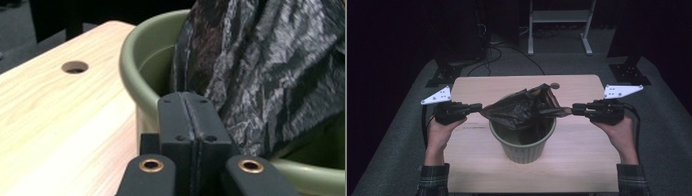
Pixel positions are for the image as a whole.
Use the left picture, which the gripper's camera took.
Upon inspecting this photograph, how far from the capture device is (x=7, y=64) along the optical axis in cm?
172.4

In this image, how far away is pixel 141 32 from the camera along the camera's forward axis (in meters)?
0.234

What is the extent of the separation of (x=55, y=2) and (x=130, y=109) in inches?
53.07

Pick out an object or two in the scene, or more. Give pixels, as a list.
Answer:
- bag (269,49)

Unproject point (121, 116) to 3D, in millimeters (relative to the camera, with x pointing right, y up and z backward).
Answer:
(-80, -27, -456)

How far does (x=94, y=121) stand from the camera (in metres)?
0.438

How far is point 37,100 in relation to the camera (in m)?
0.460

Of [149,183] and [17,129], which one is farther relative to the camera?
[17,129]

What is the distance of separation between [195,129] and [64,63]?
0.525 meters

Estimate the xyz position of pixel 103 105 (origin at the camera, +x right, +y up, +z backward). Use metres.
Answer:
(-0.112, -0.011, -0.474)

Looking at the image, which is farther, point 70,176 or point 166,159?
point 70,176

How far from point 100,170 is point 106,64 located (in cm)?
26.6

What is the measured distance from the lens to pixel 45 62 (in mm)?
555

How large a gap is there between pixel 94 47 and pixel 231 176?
23.77 inches

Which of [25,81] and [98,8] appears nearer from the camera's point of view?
[25,81]

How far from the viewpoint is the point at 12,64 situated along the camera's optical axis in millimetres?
1724

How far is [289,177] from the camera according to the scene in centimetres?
13.0

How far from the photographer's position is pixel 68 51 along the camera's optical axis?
60.2 cm
